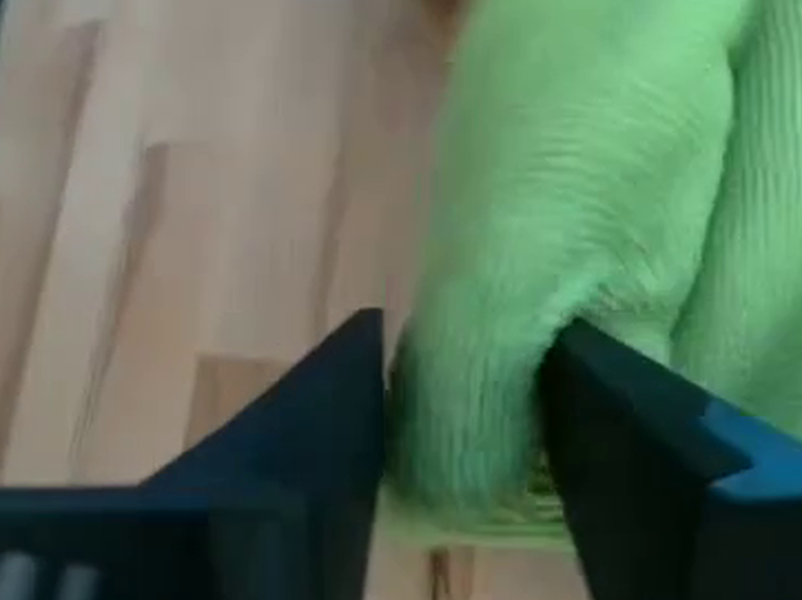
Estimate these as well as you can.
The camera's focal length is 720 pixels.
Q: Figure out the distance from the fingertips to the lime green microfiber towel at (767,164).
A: around 2.2 inches
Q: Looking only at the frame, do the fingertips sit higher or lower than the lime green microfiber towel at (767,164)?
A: lower
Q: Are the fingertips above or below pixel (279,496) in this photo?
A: above
